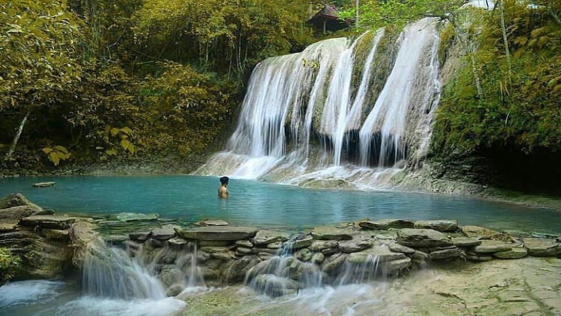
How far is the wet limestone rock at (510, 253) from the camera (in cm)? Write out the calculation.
Edges: (492, 254), (527, 252)
Actual size: about 33.8 cm
Size in pixels = sqrt((527 - 492)^2 + (254 - 252)^2) = 35 px
Focal length: about 420 px
Distance from the camera = focal length * actual size / size in pixels = 420 * 33.8 / 35 = 405.6 cm
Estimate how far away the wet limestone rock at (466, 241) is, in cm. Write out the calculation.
Edges: (451, 241), (481, 241)
Actual size: about 29.4 cm
Size in pixels = 481 - 451 = 30 px
Distance from the camera = focal length * actual size / size in pixels = 420 * 29.4 / 30 = 411.6 cm
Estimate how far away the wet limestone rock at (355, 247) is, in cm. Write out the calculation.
Edges: (339, 248), (372, 242)
Actual size: about 33.8 cm
Size in pixels = sqrt((372 - 339)^2 + (248 - 242)^2) = 34 px
Distance from the camera = focal length * actual size / size in pixels = 420 * 33.8 / 34 = 417.5 cm
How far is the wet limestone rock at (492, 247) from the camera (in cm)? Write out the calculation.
Edges: (473, 247), (512, 247)
Actual size: about 37.5 cm
Size in pixels = 512 - 473 = 39 px
Distance from the camera = focal length * actual size / size in pixels = 420 * 37.5 / 39 = 403.8 cm
